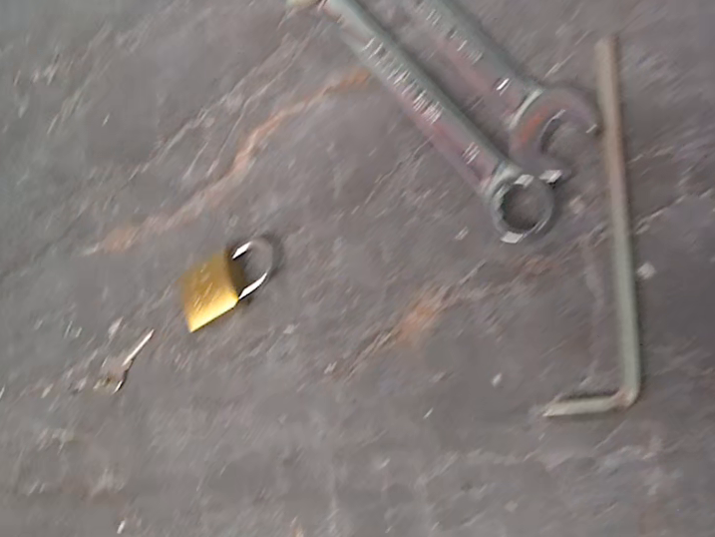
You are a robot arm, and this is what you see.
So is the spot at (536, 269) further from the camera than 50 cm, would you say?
no
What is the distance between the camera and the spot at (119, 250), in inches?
Estimated at 12.8 in.
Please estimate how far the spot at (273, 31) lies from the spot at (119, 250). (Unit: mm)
Somewhere around 119 mm.
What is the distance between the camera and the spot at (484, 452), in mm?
Looks like 211 mm.
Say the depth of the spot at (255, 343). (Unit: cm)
27.0 cm from the camera.
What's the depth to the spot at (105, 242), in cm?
33.3 cm from the camera.
